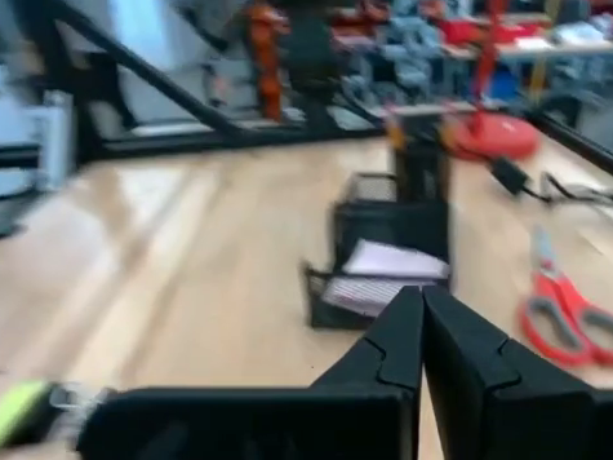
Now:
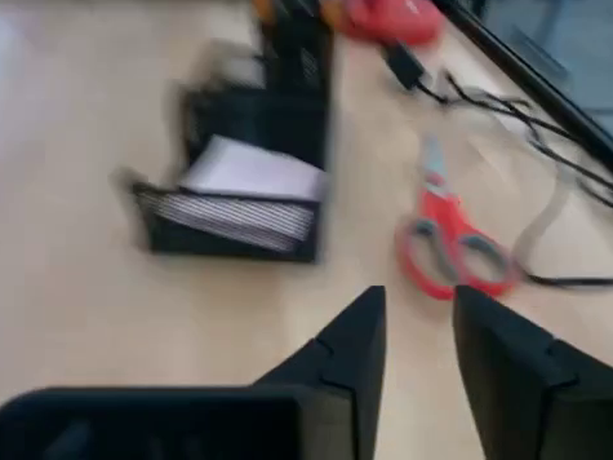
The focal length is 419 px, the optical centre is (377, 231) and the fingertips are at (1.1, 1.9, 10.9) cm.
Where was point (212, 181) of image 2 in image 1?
[359, 271]
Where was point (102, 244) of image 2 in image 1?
[279, 321]
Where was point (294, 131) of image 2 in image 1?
[421, 230]
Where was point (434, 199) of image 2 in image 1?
[547, 281]
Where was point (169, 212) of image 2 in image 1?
[330, 293]
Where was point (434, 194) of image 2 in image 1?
[546, 276]
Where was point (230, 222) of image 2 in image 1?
[372, 301]
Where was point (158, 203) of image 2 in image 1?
[322, 285]
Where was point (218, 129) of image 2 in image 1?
[363, 234]
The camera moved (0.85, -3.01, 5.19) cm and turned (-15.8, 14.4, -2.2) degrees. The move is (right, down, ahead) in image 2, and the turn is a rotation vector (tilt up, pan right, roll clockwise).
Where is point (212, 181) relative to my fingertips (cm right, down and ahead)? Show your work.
In image 1: (359, 271)
Lens distortion: small
With the camera's turn undone = (359, 271) rotated by (15.8, -14.4, 2.2) degrees = (249, 150)
Disparity in x = 249 − 212 = 37 px
Pixels from centre = 249 − 377 = -128 px
Depth = (focal length × move right − pixels from centre × move ahead) / disparity = (419 × 0.85 − (-128) × 5.19) / 37 = (356.15 − (-664.32)) / 37 = 1020.47 / 37 = 27.6 cm
Right of the camera = (x − centre x) × depth / focal length = (212 − 377) × 27.6 / 419 = -10.9 cm
Down from the camera = (y − centre y) × depth / focal length = (181 − 231) × 27.6 / 419 = -3.3 cm
Offset = (right, down, depth) − fingertips = (-10.9, -3.3, 27.6) − (1.1, 1.9, 10.9) = (-12.0, -5.2, 16.7) cm
If I closed now, would that point be between the fingertips? no
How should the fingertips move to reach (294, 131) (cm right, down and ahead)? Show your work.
In image 1: (421, 230)
Lens distortion: small
With the camera's turn undone = (421, 230) rotated by (15.8, -14.4, 2.2) degrees = (316, 110)
Disparity in x = 316 − 294 = 22 px
Pixels from centre = 316 − 377 = -61 px
Depth = (focal length × move right − pixels from centre × move ahead) / disparity = (419 × 0.85 − (-61) × 5.19) / 22 = (356.15 − (-316.59)) / 22 = 672.74 / 22 = 30.6 cm
Right of the camera = (x − centre x) × depth / focal length = (294 − 377) × 30.6 / 419 = -6.1 cm
Down from the camera = (y − centre y) × depth / focal length = (131 − 231) × 30.6 / 419 = -7.3 cm
Offset = (right, down, depth) − fingertips = (-6.1, -7.3, 30.6) − (1.1, 1.9, 10.9) = (-7.2, -9.2, 19.7) cm
If I closed now, would that point be between the fingertips? no
